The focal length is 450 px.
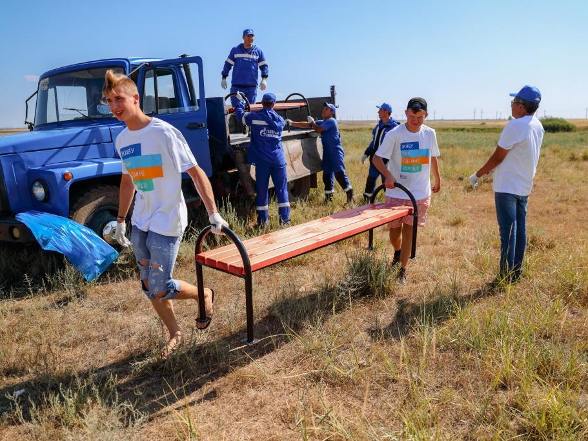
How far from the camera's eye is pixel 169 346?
314 cm

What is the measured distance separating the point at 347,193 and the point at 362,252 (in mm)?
3748

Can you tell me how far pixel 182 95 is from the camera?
18.3ft

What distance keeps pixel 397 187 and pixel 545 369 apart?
210 centimetres

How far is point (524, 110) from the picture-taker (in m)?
3.81

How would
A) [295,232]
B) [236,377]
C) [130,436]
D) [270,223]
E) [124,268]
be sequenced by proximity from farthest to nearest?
[270,223] > [124,268] > [295,232] > [236,377] > [130,436]

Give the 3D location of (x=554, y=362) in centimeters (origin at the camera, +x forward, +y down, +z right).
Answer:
(279, 89, 163)

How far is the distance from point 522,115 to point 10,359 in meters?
4.40

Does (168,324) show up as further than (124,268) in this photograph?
No

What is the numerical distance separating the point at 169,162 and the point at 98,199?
7.20ft

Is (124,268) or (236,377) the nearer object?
(236,377)

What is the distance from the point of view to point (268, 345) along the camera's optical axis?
11.2ft

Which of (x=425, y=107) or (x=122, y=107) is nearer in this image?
(x=122, y=107)

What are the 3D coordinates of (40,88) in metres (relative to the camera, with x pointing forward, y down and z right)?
(5.50, -1.58, -3.02)

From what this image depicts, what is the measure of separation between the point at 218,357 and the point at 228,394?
0.41 meters

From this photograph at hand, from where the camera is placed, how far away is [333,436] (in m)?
2.36

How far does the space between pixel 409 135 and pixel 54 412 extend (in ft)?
11.3

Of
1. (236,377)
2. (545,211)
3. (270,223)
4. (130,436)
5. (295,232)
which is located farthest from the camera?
(545,211)

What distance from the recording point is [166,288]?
2997 mm

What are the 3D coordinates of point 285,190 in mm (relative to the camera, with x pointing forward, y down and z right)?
(6417, -420, -116)

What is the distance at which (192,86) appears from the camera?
5.65m

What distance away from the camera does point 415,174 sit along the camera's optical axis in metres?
4.28

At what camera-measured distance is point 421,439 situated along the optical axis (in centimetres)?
216
